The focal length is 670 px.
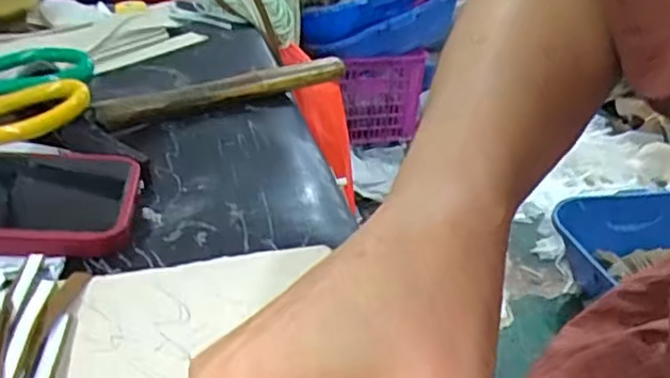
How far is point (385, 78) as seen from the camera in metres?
2.21

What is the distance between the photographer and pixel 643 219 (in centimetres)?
162.3

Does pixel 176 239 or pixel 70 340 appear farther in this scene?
pixel 176 239

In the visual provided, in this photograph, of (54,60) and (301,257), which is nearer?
(301,257)

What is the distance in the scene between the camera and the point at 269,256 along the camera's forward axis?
0.30 m

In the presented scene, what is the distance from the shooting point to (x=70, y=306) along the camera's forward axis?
26.7 cm

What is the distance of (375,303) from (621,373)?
208 mm

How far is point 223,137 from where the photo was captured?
45.5 cm

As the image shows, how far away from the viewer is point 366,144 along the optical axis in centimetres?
225.6

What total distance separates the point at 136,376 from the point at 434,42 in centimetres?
215.2

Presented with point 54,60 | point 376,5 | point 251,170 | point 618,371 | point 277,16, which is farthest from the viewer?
point 376,5

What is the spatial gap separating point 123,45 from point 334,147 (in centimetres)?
26.7

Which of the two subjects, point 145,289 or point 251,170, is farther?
point 251,170

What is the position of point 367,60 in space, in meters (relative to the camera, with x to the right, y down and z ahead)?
(0.102, -0.405, 2.113)

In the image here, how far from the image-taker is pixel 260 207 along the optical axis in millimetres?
374

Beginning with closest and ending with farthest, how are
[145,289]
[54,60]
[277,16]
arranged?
[145,289], [54,60], [277,16]

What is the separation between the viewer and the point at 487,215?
187 mm

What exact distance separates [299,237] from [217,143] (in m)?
0.12

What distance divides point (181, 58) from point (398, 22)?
62.58 inches

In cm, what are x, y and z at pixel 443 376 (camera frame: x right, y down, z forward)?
(2.5, 4.3, 15.4)

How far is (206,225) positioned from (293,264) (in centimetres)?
7.7

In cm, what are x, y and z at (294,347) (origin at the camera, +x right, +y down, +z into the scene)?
(-0.9, 3.6, 15.4)

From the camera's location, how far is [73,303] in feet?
0.88
